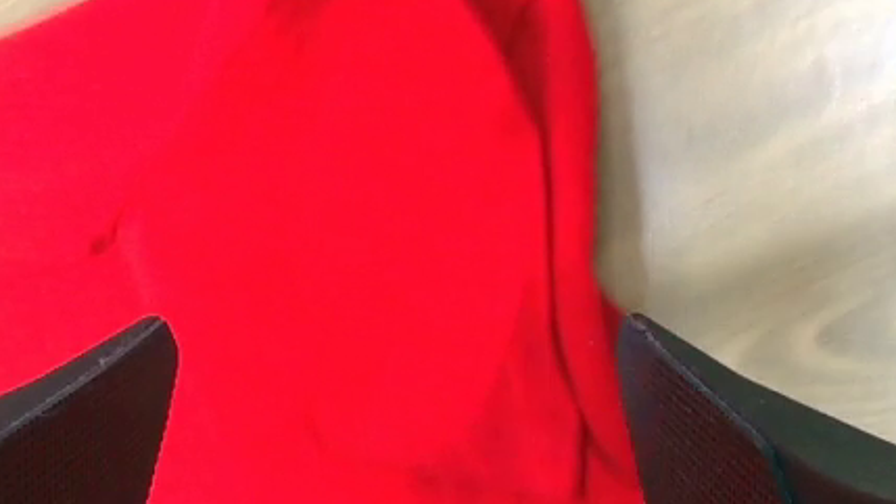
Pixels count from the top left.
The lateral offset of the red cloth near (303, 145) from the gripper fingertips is 0.03 metres left.
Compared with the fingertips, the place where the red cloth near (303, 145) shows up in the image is higher.
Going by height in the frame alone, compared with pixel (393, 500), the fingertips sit higher.
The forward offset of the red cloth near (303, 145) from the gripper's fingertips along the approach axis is 0.12 metres.
